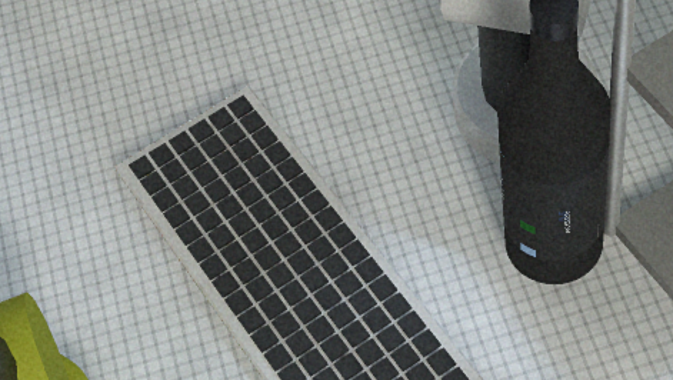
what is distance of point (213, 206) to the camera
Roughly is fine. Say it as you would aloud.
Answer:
One hundred twenty centimetres
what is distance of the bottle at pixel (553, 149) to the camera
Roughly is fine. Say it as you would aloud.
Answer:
Ninety-eight centimetres
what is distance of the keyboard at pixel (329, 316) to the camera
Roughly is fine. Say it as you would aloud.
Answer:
One hundred thirteen centimetres
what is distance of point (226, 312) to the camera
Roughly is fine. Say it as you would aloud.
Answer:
One hundred fifteen centimetres
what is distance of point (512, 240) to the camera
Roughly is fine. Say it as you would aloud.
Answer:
One hundred twelve centimetres
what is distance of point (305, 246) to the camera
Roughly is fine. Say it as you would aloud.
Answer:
One hundred seventeen centimetres
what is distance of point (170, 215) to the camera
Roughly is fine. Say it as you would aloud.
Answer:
One hundred twenty centimetres
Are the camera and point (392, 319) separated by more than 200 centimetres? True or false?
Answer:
False
